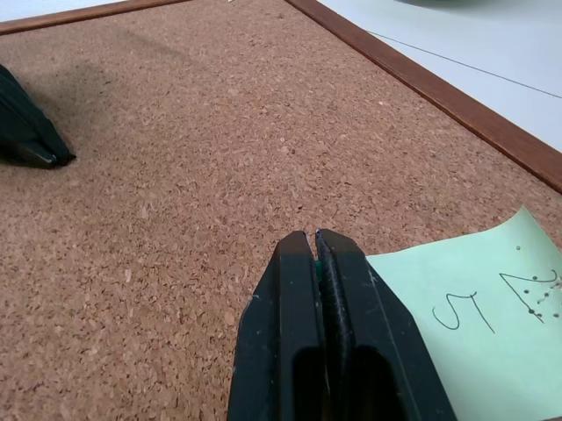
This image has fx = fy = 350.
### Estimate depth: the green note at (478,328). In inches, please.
Judging by eye, the green note at (478,328) is 3.5 inches from the camera.

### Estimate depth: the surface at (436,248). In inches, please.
Judging by eye, the surface at (436,248) is 4.3 inches from the camera.

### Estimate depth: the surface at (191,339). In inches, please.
Judging by eye, the surface at (191,339) is 3.6 inches from the camera.

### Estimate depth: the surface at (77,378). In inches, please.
Judging by eye, the surface at (77,378) is 3.4 inches from the camera.

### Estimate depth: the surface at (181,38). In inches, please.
Judging by eye, the surface at (181,38) is 8.5 inches from the camera.

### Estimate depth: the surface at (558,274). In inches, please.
Judging by eye, the surface at (558,274) is 3.8 inches from the camera.

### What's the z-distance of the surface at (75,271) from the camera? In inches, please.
The depth of the surface at (75,271) is 4.2 inches.

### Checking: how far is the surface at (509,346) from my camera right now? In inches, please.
The camera depth at the surface at (509,346) is 3.4 inches.

